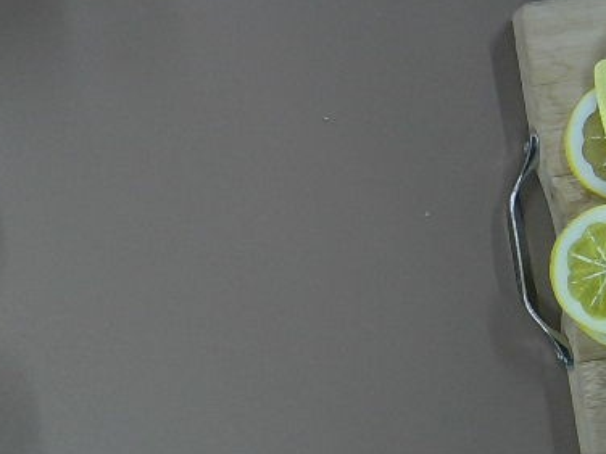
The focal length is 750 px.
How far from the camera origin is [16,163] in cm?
37.2

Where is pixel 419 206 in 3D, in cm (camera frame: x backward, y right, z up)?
(-37.8, 5.8, 1.0)

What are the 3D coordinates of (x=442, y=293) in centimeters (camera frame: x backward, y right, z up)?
(-37.8, 6.9, -3.3)

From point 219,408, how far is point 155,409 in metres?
0.032

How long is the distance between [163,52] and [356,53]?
0.098 m

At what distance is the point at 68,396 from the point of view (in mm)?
370

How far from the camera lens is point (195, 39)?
377 millimetres

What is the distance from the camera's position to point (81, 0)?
37.6 cm

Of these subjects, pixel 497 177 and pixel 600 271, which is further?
pixel 497 177

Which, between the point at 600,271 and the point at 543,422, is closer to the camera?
the point at 600,271

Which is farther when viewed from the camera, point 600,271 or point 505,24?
point 505,24

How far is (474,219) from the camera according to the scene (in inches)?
14.93

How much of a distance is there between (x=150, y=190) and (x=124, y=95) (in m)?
0.050

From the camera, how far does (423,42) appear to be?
38.1 centimetres

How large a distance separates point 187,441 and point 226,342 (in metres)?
0.053

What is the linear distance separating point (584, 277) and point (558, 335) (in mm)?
36

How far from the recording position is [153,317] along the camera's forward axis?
37.2cm

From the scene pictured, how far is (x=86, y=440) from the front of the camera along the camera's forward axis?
370mm

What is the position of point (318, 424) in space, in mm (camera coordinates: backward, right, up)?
(-374, 7, -98)

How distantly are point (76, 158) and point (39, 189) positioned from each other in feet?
0.080

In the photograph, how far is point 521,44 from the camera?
1.220 ft
